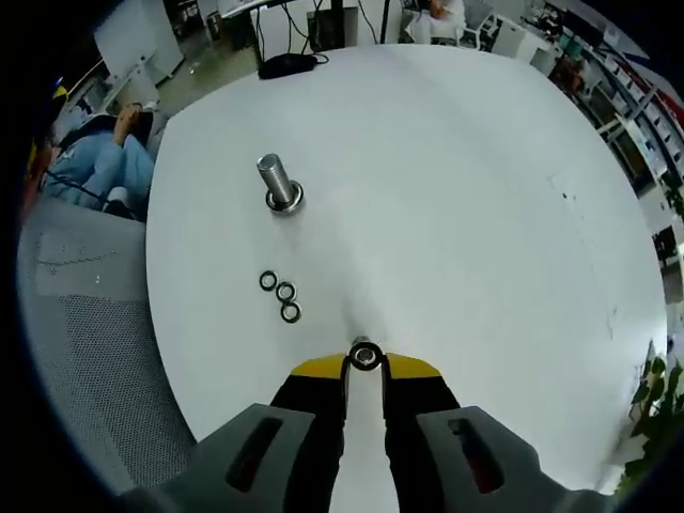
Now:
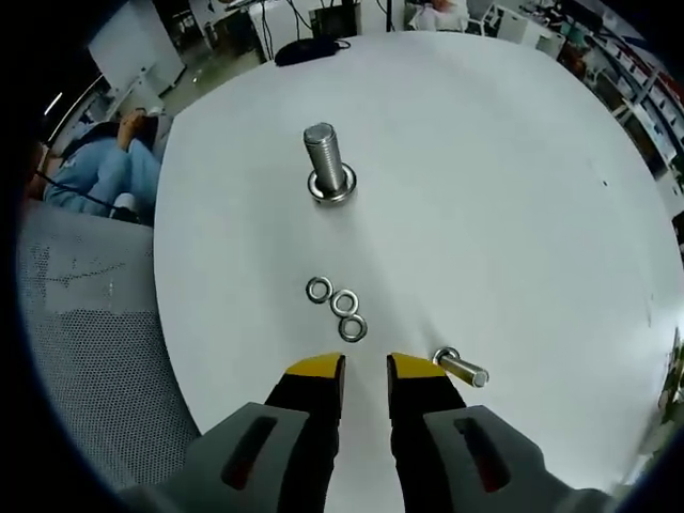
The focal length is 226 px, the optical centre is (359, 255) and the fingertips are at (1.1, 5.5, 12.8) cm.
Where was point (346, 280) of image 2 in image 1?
[290, 274]
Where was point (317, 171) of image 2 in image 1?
[271, 189]
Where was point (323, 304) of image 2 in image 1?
[271, 291]
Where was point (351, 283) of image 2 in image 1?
[293, 277]
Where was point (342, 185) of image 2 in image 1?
[291, 199]
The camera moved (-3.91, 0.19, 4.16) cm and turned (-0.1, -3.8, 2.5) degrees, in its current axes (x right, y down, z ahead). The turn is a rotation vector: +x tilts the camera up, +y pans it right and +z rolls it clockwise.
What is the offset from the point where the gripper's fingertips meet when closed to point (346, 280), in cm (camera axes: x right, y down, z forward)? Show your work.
Same point in image 1: (290, 274)
Lens distortion: too large to triangulate
Depth by eye ≈ 15.6 cm
Right of the camera = (x - centre x) · depth / focal length = (346 - 359) · 15.6 / 226 = -0.9 cm
Down from the camera = (y - centre y) · depth / focal length = (280 - 255) · 15.6 / 226 = 1.7 cm
From the fingertips = (right, down, depth) - fingertips = (-0.9, 1.7, 15.6) - (1.1, 5.5, 12.8) = (-2.0, -3.8, 2.8) cm
If I closed now, would that point be between the fingertips? no
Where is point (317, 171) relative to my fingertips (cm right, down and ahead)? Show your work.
Same point in image 1: (271, 189)
Lens distortion: too large to triangulate
Depth by eye ≈ 14.3 cm
Right of the camera ≈ -2.8 cm
Down from the camera ≈ -5.6 cm
From the fingertips = (right, down, depth) - fingertips = (-2.8, -5.6, 14.3) - (1.1, 5.5, 12.8) = (-3.9, -11.1, 1.5) cm
If I closed now, would that point be between the fingertips? no
